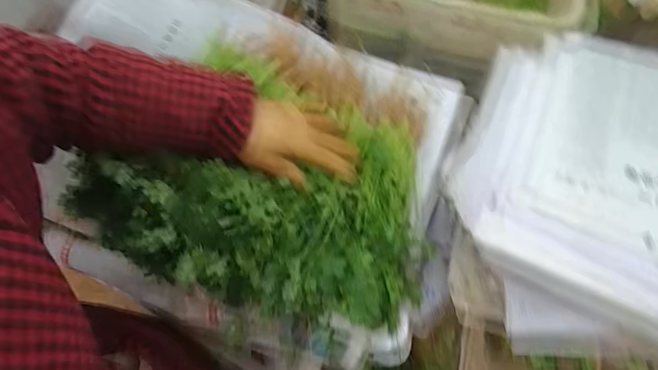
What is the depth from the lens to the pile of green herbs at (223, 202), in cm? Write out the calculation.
Opposite edges: (67, 186), (415, 186)
True size across the view ≈ 45.1 cm
Apparent size = 415 - 67 = 348 px
Focal length ≈ 380 px
Distance = focal length · true size / apparent size = 380 · 45.1 / 348 = 49.2 cm
